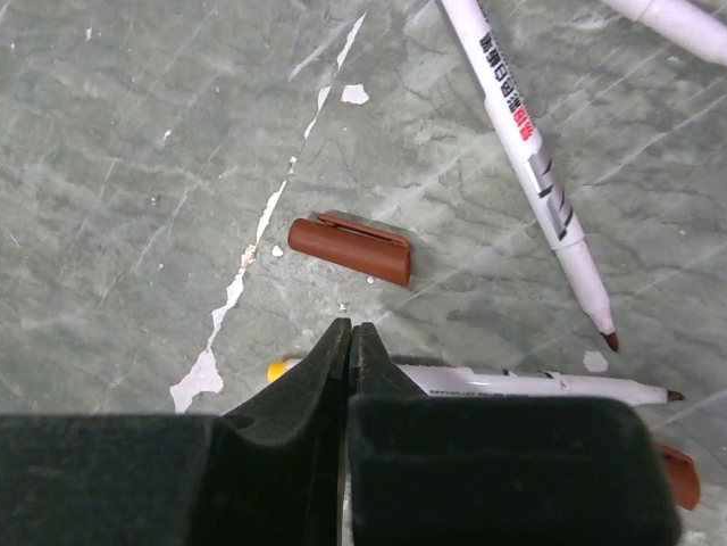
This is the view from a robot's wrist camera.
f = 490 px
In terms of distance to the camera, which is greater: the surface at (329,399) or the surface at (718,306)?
The surface at (718,306).
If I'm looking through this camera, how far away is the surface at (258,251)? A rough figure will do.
~180 mm.
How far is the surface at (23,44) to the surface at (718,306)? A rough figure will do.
~258 mm.
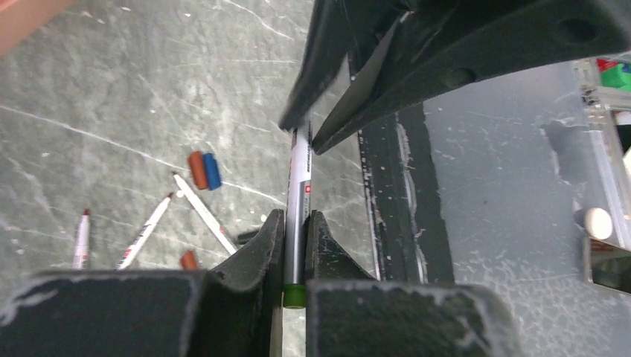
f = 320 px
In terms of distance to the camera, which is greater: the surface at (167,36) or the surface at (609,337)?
The surface at (609,337).
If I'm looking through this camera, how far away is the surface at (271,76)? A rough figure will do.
~411 mm.
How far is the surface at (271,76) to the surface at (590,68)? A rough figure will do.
~671 mm.
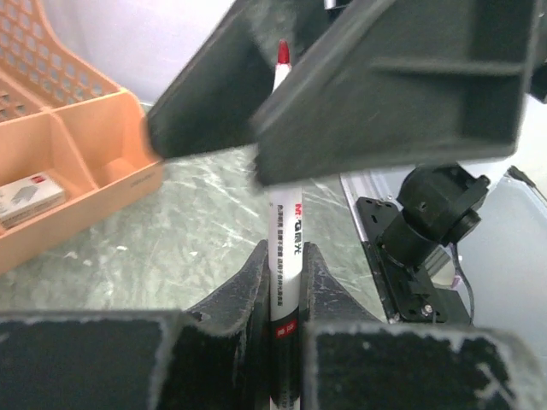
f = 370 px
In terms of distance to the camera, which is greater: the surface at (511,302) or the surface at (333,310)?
The surface at (511,302).
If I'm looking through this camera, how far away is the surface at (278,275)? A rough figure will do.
~103 mm.
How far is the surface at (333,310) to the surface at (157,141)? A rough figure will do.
~66 mm.
